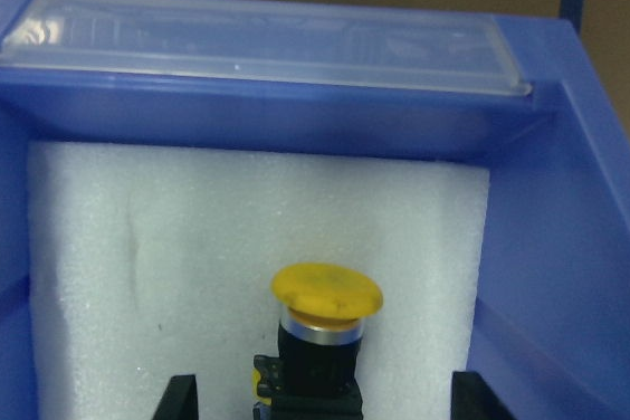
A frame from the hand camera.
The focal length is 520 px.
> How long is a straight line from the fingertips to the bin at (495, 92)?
About 106 millimetres.
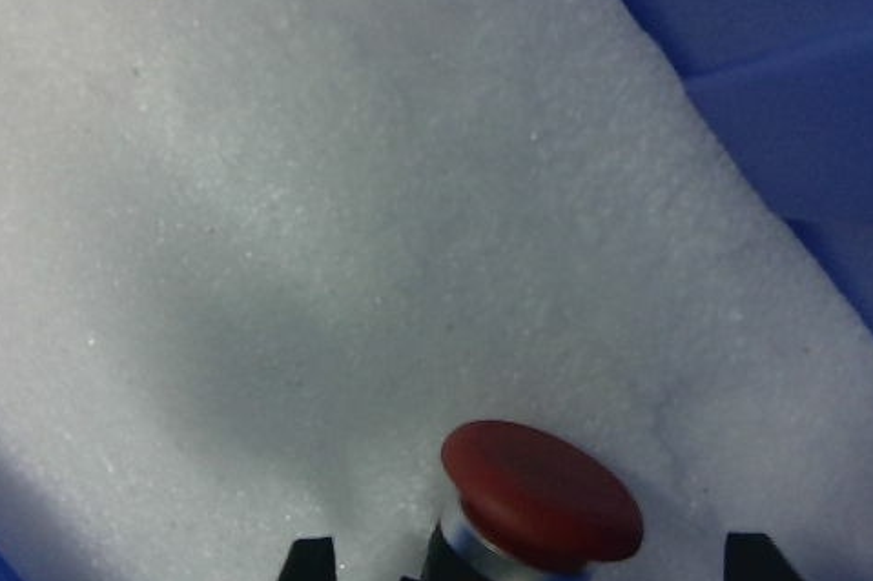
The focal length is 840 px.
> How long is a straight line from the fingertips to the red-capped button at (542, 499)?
About 26 millimetres.
